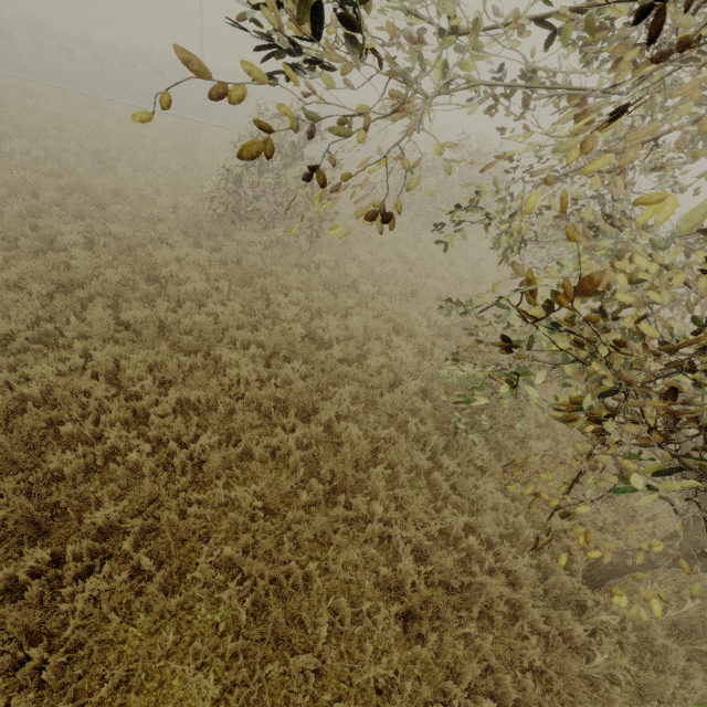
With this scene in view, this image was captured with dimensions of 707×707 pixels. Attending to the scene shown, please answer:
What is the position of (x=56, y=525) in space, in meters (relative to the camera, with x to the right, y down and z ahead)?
(-3.67, 2.13, 4.38)

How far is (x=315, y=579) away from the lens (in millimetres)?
4668

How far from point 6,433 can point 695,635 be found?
33.2 ft

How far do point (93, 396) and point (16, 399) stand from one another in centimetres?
103

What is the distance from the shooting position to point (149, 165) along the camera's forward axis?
13.5 metres

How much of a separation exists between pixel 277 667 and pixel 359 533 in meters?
1.87

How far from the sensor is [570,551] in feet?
6.82

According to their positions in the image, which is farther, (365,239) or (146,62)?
(146,62)

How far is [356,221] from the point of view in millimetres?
13336

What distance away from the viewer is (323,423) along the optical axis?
21.4ft

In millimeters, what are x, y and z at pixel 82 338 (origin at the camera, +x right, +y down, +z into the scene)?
(-5274, -290, 6875)

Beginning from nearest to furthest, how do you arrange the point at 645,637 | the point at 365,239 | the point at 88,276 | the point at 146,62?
the point at 645,637
the point at 88,276
the point at 365,239
the point at 146,62

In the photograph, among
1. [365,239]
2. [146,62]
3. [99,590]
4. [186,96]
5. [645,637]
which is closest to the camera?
[99,590]

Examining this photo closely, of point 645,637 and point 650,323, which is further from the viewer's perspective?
point 645,637

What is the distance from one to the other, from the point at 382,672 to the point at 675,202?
4919mm

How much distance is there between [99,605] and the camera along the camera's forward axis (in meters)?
3.95

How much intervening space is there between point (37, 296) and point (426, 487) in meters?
8.70

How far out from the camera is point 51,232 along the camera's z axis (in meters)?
8.92

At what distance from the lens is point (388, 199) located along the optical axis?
14.5 meters

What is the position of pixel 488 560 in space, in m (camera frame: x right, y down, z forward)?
(1.98, 3.03, 5.17)

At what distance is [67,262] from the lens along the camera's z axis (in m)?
8.52

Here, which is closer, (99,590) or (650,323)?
(650,323)
